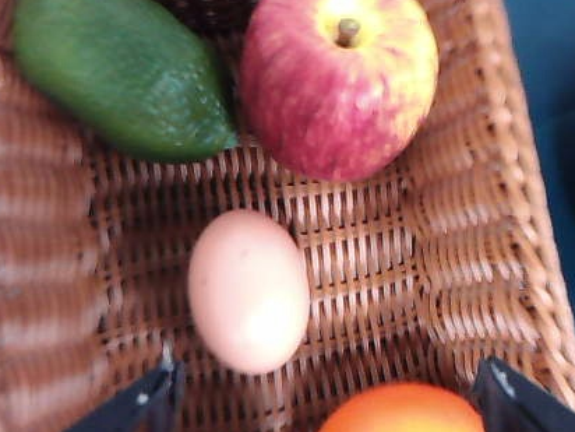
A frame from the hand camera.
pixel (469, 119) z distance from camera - 0.237 m
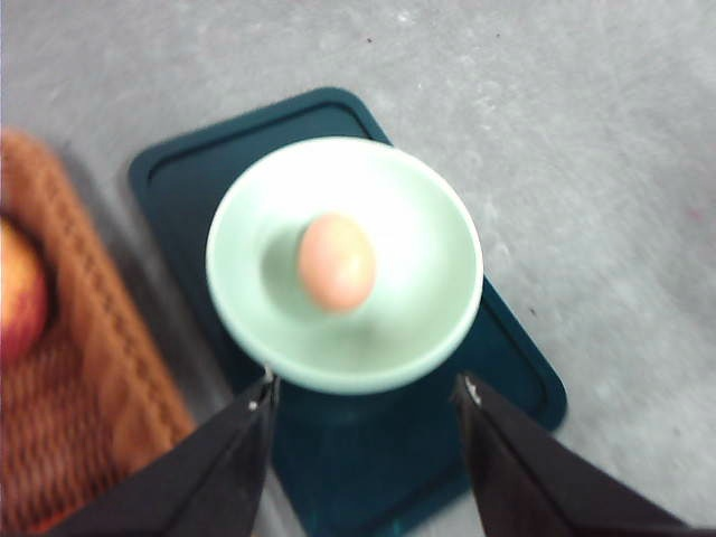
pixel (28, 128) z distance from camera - 0.322 m
